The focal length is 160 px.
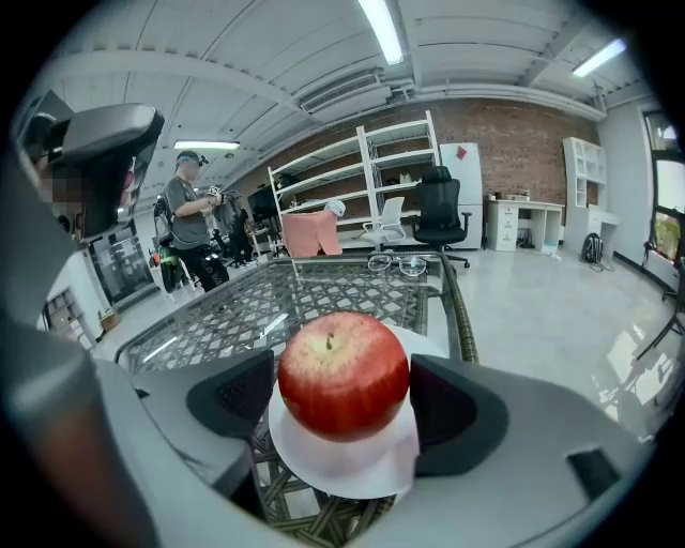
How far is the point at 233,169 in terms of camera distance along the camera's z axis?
3.296 m

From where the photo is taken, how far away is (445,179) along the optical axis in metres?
1.353

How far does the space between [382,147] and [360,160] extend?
0.410 meters

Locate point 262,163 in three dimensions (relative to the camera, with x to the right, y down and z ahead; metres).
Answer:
(-1.810, -2.441, 3.018)

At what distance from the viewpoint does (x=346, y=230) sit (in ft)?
9.585

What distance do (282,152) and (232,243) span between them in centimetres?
218.6

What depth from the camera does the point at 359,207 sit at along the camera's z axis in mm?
2588

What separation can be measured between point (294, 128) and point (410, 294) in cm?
360.7

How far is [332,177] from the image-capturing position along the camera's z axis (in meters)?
2.332

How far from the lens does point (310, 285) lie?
332 mm

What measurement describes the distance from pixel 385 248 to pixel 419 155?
4.212 ft

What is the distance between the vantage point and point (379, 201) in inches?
85.17

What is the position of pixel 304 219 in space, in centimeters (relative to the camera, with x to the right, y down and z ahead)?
(-32.7, -43.7, 131.2)

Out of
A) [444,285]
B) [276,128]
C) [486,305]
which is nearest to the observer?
[444,285]

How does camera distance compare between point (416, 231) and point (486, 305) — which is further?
point (416, 231)

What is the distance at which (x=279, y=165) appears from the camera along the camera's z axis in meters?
2.913

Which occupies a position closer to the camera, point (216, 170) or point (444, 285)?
point (444, 285)

